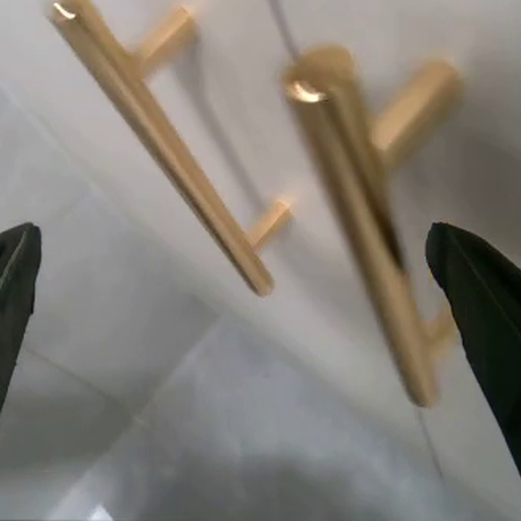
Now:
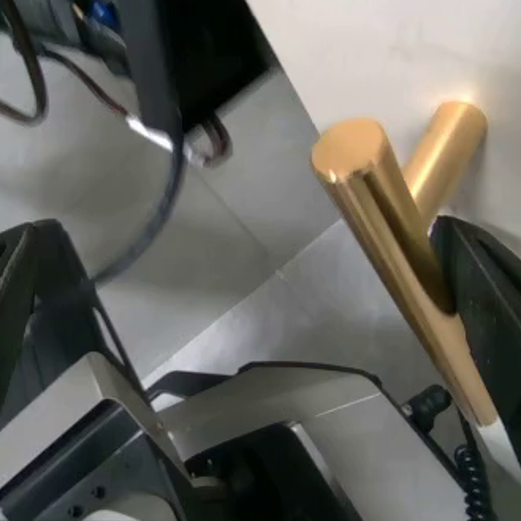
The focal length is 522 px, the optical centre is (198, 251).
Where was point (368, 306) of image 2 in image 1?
[229, 445]
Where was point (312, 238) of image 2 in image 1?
[165, 377]
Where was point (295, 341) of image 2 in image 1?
[162, 495]
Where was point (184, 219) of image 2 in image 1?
[16, 394]
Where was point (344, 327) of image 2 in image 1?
[208, 471]
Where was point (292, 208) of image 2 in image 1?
[135, 355]
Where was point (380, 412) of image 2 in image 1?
out of view
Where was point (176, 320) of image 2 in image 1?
[29, 497]
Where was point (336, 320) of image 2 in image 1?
[200, 465]
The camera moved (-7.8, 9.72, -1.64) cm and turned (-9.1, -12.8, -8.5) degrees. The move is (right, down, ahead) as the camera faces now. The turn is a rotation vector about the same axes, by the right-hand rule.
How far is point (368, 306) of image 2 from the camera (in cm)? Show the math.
In image 1: (229, 445)
Lens distortion: small
Without the rotation = (229, 445) rotated by (9.1, 12.8, 8.5) degrees = (322, 371)
Parallax in y = 371 - 306 = 65 px
Pixels from centre = 371 - 251 = 120 px
Depth = (focal length × move down - pixels from centre × move ahead) / parallax = (522 × 9.72 - 120 × (-1.64)) / 65 = (5073.84 - (-196.8)) / 65 = 5270.64 / 65 = 81.1 cm
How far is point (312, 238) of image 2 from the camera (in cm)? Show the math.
In image 1: (165, 377)
Lens distortion: small
Without the rotation = (165, 377) rotated by (9.1, 12.8, 8.5) degrees = (270, 295)
Parallax in y = 295 - 238 = 57 px
Pixels from centre = 295 - 251 = 44 px
Depth = (focal length × move down - pixels from centre × move ahead) / parallax = (522 × 9.72 - 44 × (-1.64)) / 57 = (5073.84 - (-72.16)) / 57 = 5146 / 57 = 90.3 cm
